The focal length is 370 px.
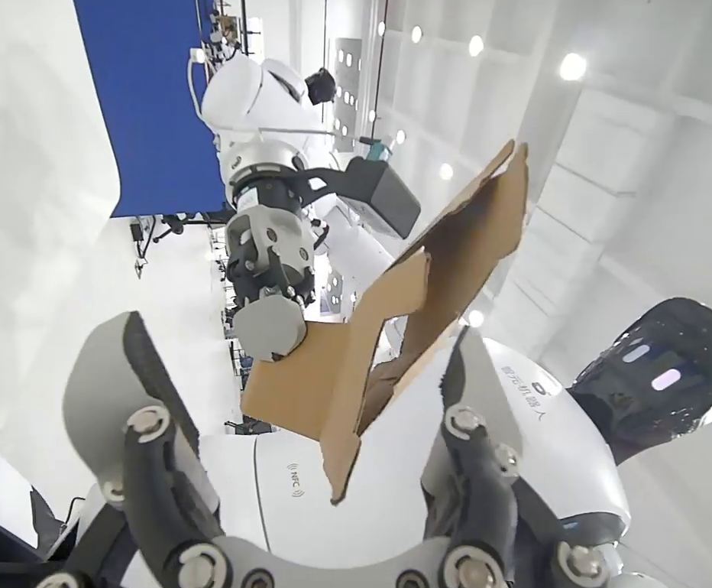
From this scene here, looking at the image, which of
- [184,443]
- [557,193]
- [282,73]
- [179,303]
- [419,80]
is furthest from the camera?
[419,80]

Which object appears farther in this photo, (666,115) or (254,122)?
(666,115)

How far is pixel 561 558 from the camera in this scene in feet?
0.232

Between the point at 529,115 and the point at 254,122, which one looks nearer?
the point at 254,122

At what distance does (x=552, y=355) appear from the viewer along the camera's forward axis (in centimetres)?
520.7

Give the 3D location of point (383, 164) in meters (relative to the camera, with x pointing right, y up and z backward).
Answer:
(0.018, 0.086, -0.253)

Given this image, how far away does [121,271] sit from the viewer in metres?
2.386

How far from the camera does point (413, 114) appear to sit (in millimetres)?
7014

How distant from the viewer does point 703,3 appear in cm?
326.4

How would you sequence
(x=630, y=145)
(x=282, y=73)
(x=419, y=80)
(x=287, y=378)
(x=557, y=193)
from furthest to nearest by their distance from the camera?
(x=419, y=80)
(x=557, y=193)
(x=630, y=145)
(x=282, y=73)
(x=287, y=378)

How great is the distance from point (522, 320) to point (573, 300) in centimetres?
74.0

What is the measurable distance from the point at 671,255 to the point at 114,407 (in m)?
5.096

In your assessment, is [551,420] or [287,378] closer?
[287,378]

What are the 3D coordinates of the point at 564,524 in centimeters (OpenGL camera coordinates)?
(21.4, -23.3, -35.1)

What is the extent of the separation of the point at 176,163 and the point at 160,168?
2.06 inches

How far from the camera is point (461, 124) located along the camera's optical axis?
5923 millimetres

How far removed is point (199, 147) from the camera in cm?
111.8

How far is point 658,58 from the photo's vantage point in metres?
3.708

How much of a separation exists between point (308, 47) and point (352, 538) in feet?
26.694

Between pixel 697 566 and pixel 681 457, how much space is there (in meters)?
1.095

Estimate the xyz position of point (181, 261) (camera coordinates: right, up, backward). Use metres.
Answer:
(-1.926, 0.359, -3.967)

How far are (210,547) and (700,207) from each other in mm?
5026

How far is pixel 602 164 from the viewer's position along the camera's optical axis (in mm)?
4323
